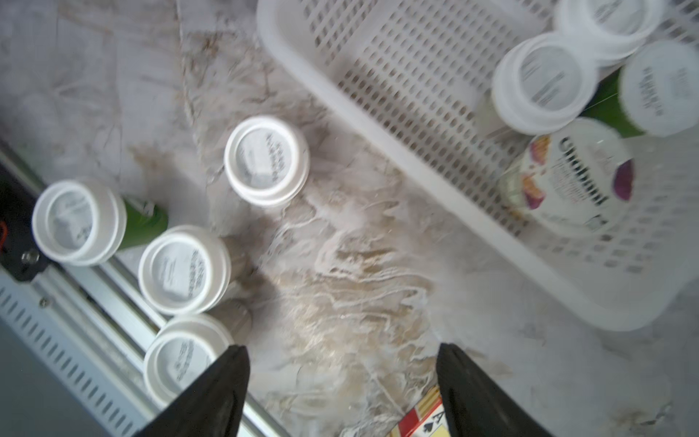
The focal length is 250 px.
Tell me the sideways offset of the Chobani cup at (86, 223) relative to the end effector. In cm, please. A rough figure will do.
I'd say 23 cm to the left.
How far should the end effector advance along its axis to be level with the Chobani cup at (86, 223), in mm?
Something like 127 mm.
